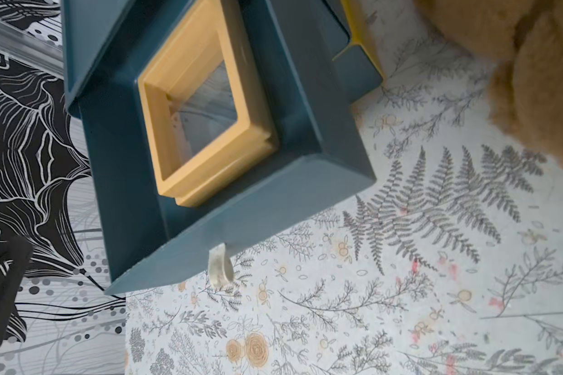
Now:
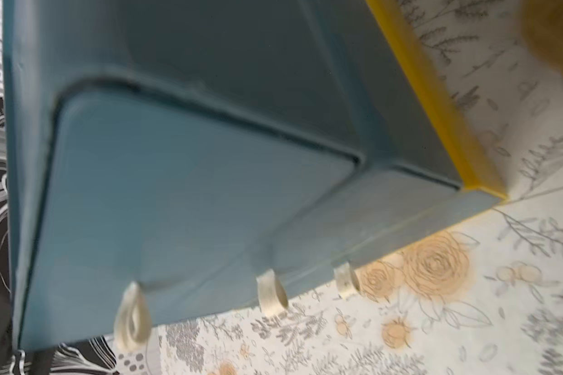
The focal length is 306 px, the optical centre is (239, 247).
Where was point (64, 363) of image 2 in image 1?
[36, 250]
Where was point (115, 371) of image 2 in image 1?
[82, 268]
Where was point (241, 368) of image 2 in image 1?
hidden
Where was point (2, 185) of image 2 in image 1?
out of view
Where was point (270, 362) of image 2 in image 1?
hidden
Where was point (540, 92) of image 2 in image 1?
[405, 14]
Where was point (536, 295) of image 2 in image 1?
[392, 131]
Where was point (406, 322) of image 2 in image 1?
hidden
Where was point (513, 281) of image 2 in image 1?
[382, 126]
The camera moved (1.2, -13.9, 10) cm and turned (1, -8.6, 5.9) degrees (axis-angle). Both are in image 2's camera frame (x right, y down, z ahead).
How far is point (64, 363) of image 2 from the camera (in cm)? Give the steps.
Same point in image 1: (36, 250)
Lens distortion: small, but non-square pixels can throw off triangulation
Depth ≈ 53.4 cm
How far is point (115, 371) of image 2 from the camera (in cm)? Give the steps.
Same point in image 1: (82, 268)
Lens distortion: small, but non-square pixels can throw off triangulation
Depth ≈ 58.5 cm
